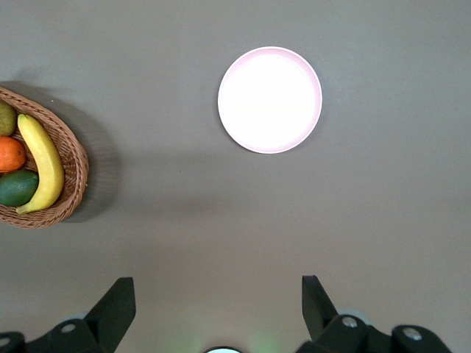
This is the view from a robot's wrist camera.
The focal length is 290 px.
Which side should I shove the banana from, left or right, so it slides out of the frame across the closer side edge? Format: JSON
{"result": "right"}
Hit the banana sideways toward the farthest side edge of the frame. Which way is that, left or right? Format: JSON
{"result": "right"}
